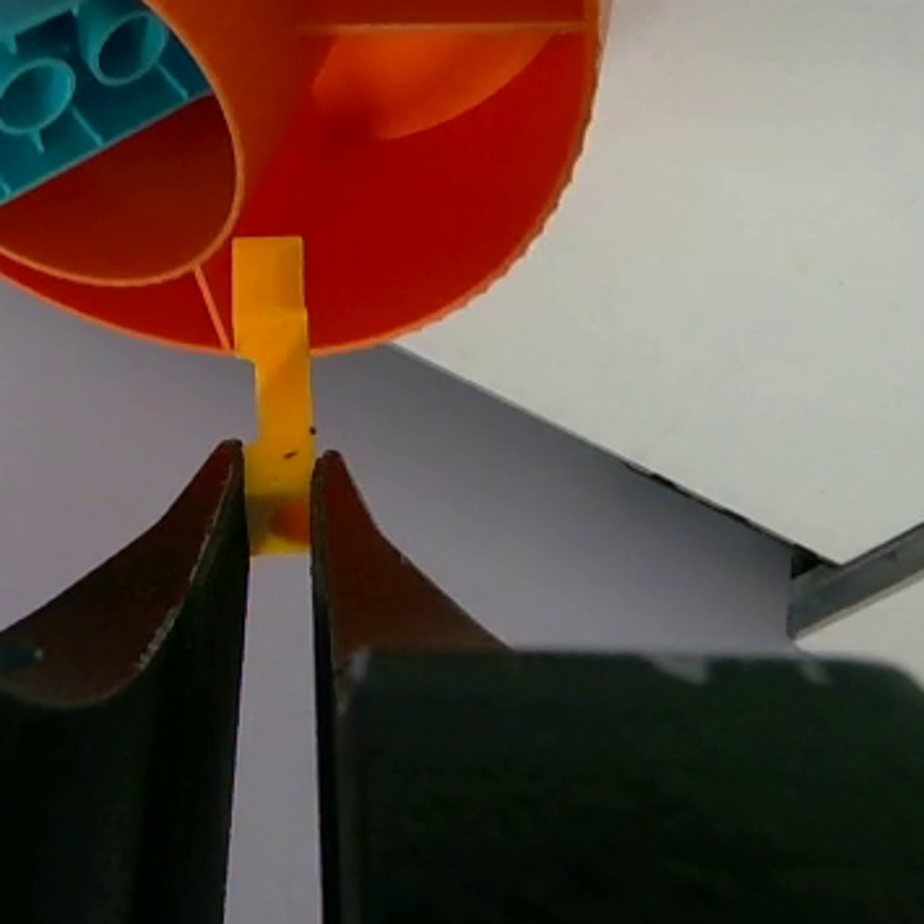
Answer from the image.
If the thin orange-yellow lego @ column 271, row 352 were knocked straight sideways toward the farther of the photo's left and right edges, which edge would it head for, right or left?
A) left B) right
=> B) right
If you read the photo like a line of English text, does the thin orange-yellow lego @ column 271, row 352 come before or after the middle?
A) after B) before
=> B) before
